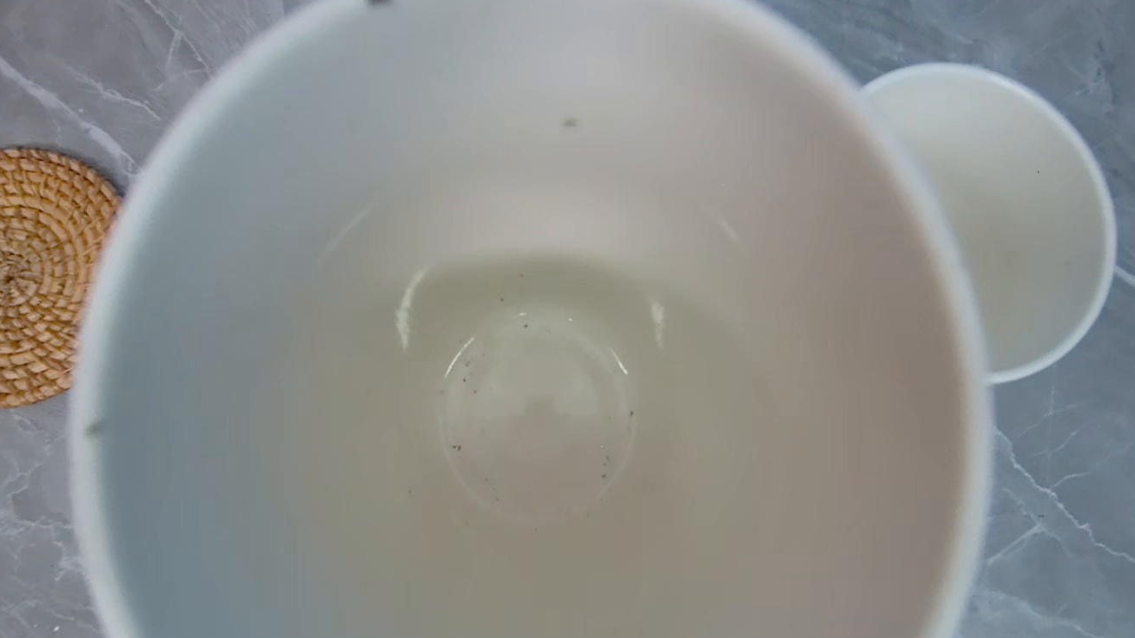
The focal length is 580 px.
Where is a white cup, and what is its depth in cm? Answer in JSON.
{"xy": [1003, 156], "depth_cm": 16.9}
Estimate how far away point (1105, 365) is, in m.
0.261
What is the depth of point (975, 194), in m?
0.180
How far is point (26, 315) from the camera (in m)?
0.242
